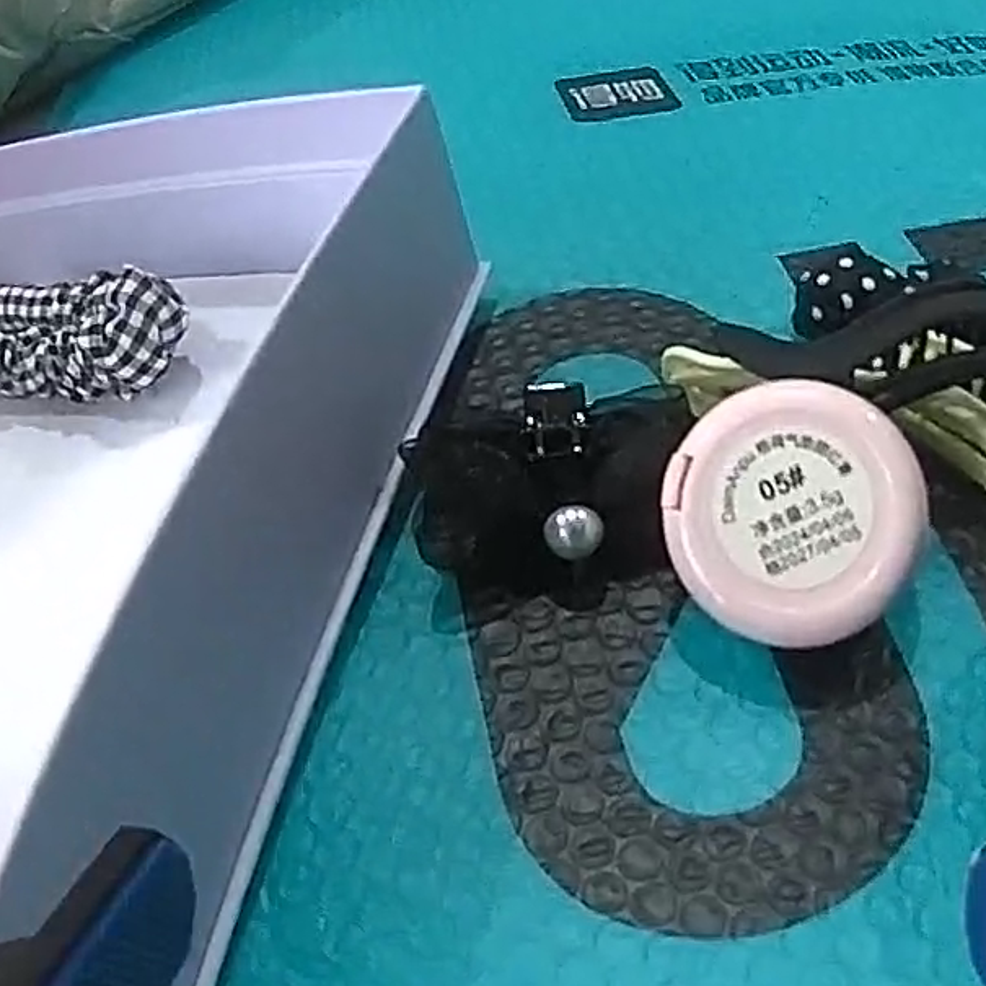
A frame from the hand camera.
- If the round pink compact were nudged slightly rightward in the image, would it get farther sideways from the checked scrunchie?
- yes
- If the photo were cut vertically halfway between the round pink compact and the checked scrunchie, would the round pink compact be on the right or left piece?
- right
